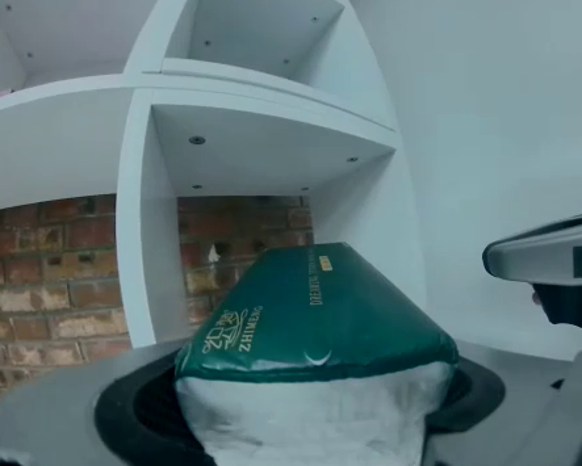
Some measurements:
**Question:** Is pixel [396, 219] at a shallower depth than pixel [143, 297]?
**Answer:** no

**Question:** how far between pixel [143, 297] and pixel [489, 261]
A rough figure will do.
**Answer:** 233 millimeters

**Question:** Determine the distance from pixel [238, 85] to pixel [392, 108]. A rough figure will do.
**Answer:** 223 millimeters

